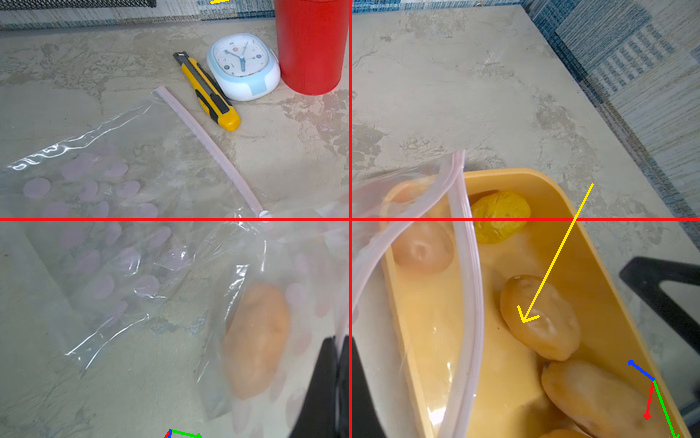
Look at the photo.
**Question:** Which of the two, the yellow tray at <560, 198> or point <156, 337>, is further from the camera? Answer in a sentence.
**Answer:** The farther one is the yellow tray at <560, 198>.

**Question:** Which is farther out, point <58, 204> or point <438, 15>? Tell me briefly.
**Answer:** Farther: point <438, 15>

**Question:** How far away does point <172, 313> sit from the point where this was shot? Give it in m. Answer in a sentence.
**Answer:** The depth is 0.270 meters.

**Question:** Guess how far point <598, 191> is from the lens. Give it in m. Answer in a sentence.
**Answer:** Its depth is about 0.410 meters.

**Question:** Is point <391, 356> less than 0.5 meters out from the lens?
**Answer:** yes

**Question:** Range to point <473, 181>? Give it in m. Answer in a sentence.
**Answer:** I'd say 0.308 meters.

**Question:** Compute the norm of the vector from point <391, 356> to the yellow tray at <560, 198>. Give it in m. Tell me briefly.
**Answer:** Roughly 0.279 meters.

